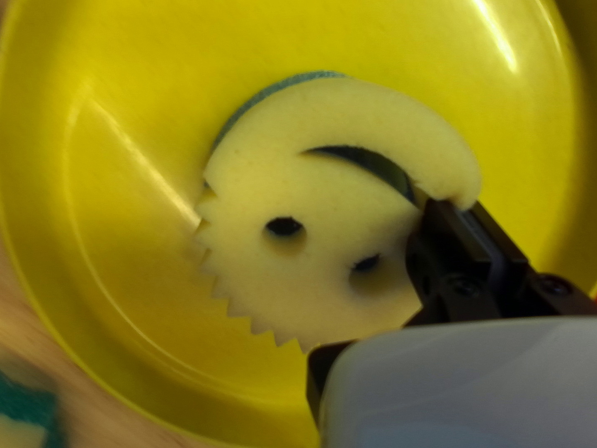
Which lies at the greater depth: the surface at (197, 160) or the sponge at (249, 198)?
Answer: Looks like the surface at (197, 160).
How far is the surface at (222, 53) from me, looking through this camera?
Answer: Estimated at 16.2 centimeters.
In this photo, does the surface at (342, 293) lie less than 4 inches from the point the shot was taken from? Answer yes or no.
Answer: No.
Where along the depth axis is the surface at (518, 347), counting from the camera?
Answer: I'd say 7.6 centimeters.
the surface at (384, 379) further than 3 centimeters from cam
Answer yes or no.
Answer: Yes.
